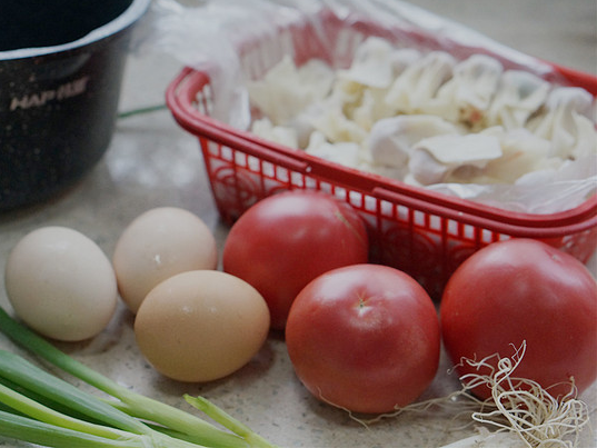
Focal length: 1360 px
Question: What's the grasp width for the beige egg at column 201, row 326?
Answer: Roughly 4.7 cm.

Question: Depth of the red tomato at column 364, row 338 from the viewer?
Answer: Maybe 55.6 cm.

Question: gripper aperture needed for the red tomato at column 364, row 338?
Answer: 6.4 cm

